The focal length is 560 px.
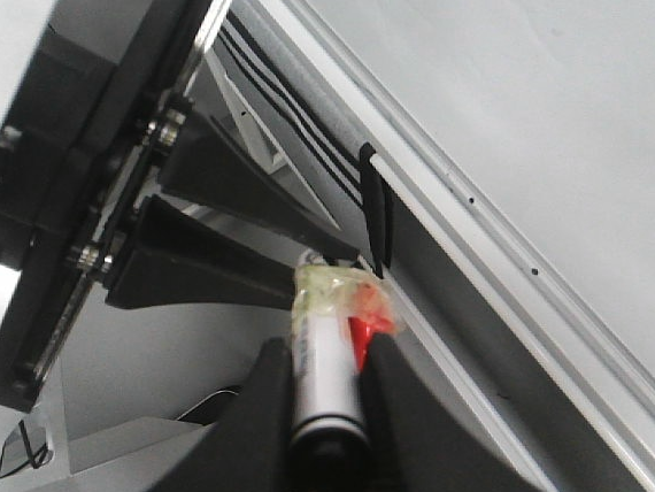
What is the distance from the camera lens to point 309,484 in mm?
83

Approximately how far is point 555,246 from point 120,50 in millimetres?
192

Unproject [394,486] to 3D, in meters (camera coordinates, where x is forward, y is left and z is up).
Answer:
(0.073, -0.009, -0.031)

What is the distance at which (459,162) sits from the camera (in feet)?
0.941

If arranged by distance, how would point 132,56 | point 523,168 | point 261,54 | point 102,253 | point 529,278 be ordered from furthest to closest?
point 261,54
point 529,278
point 523,168
point 102,253
point 132,56

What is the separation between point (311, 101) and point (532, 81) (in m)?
0.310

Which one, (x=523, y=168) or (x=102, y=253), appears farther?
(x=523, y=168)

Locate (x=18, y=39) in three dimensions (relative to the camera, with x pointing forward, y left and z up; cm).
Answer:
(8.3, 4.5, 3.0)

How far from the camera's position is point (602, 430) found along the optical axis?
0.330m

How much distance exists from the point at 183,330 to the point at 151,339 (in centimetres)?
7.1

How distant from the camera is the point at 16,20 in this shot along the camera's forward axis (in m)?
0.082

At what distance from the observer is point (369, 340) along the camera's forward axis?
0.111 m

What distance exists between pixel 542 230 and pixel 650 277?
0.057 m

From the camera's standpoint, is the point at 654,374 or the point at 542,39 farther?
the point at 654,374

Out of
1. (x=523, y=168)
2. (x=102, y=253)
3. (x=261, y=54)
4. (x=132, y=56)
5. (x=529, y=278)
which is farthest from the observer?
(x=261, y=54)

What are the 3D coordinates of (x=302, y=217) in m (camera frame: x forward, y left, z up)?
(0.189, 0.008, 0.009)

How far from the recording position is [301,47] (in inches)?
16.24

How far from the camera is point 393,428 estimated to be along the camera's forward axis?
8.0 cm

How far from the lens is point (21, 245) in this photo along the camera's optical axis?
6.32 inches

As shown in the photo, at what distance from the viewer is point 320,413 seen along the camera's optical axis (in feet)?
0.290

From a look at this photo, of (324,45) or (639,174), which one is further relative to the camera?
(324,45)

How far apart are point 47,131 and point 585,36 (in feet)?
0.491

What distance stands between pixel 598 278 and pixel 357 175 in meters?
0.272
